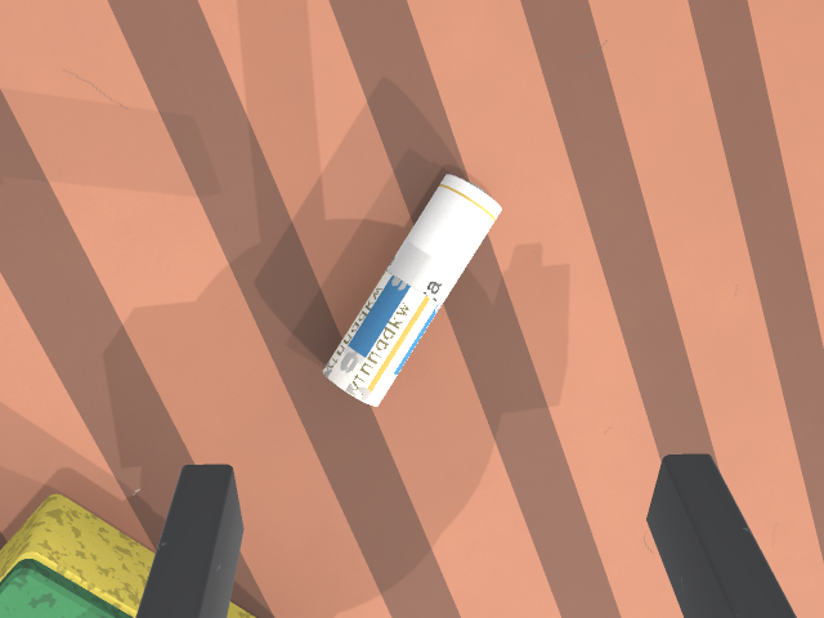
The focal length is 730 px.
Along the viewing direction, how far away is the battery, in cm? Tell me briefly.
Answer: Maybe 19.5 cm.
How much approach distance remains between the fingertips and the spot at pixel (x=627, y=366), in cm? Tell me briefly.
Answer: Around 10.1 cm to go.
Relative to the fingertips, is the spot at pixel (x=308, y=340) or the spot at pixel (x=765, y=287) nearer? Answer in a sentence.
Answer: It's the spot at pixel (x=308, y=340).
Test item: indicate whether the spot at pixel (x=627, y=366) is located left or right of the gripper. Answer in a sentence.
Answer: I'm going with right.
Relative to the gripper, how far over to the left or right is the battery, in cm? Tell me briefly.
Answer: From here, 0.3 cm to the left.
